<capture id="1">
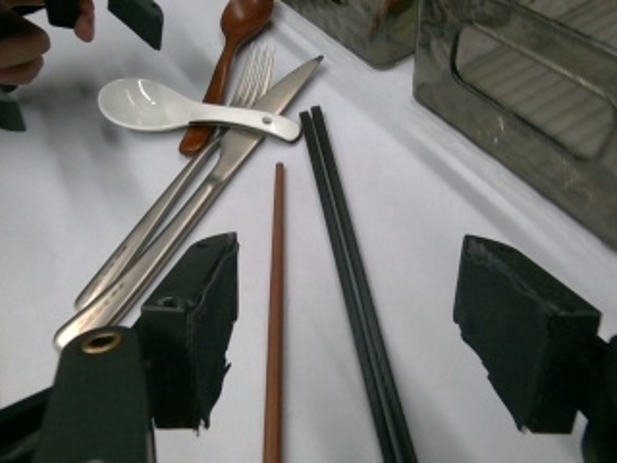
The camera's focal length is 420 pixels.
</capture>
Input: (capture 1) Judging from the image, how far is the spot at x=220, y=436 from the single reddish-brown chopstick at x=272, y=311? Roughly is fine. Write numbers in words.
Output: two inches
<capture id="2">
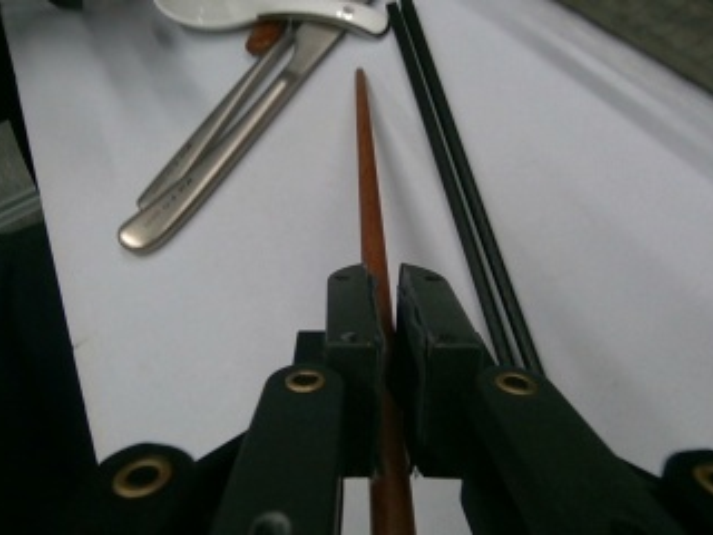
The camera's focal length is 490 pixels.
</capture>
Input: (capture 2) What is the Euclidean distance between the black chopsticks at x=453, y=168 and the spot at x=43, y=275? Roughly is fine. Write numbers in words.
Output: ten inches
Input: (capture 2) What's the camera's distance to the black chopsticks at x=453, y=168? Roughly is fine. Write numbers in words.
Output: eight inches
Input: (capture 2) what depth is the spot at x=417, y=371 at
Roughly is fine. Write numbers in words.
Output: three inches
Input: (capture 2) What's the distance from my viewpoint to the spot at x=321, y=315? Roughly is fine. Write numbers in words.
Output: seven inches
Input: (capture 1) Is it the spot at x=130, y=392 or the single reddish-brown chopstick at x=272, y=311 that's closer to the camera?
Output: the spot at x=130, y=392
